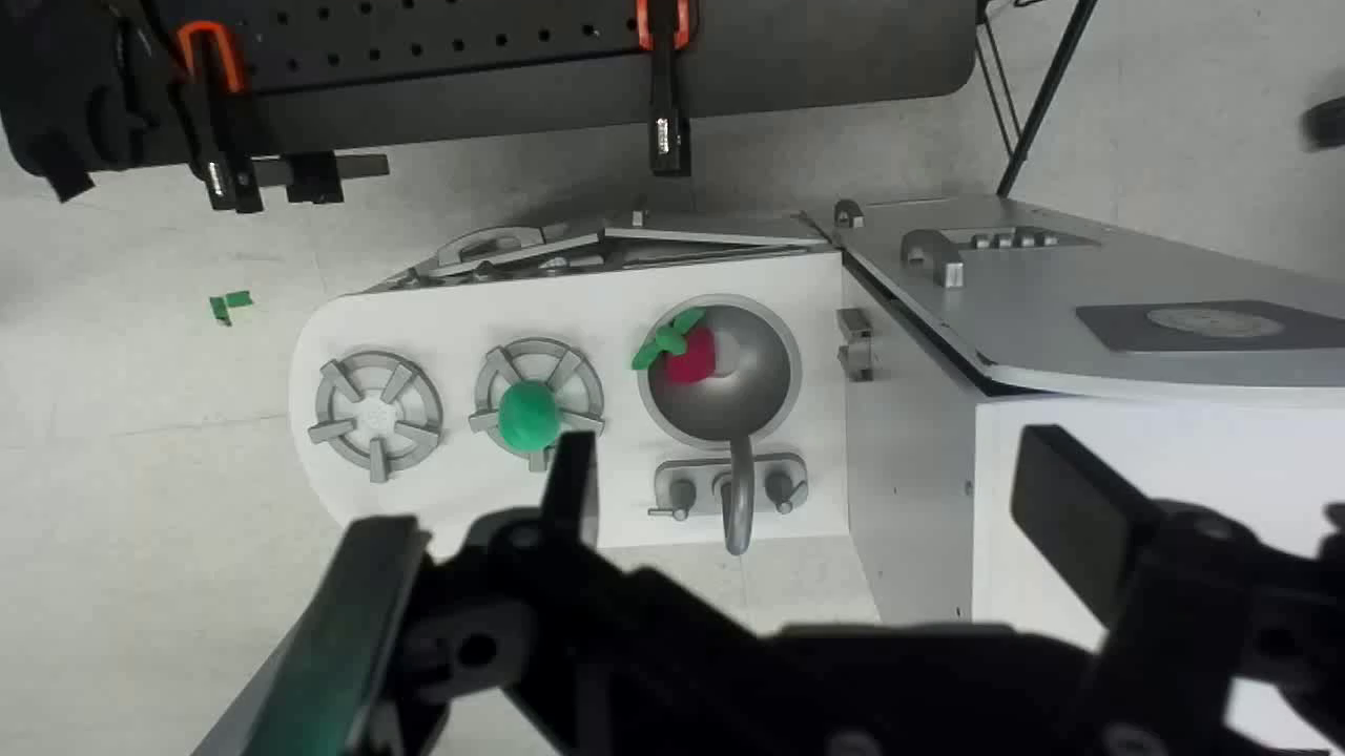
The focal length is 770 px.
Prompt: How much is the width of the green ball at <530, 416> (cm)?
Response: It measures about 6.1 cm.

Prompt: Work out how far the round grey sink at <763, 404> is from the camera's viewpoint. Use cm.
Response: About 77.4 cm.

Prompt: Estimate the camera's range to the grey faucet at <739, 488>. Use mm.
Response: The depth is 627 mm.

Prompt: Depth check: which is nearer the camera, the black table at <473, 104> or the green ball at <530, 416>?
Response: It's the black table.

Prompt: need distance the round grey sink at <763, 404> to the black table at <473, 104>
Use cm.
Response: Roughly 39.3 cm in a straight line.

